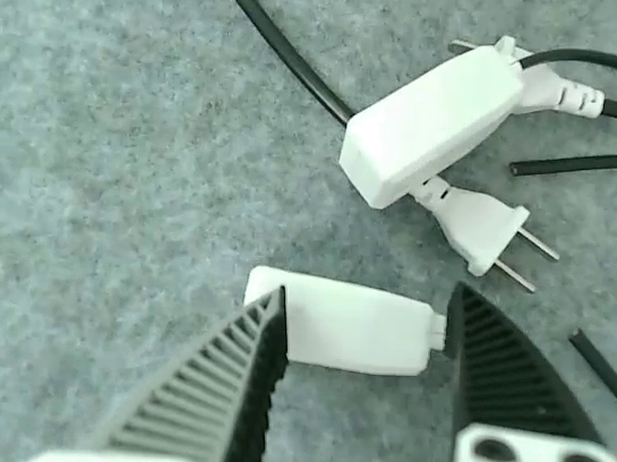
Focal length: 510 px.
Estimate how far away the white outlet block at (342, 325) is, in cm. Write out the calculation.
Actual size ≈ 2.1 cm
Opposite edges: (335, 367), (351, 283)
Size in the image = sqrt((351 - 335)^2 + (367 - 283)^2) = 86 px
Distance from the camera = focal length * actual size / size in the image = 510 * 2.1 / 86 = 12.5 cm
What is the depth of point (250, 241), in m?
0.158
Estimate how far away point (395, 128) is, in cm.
13.5
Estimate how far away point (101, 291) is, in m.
0.149
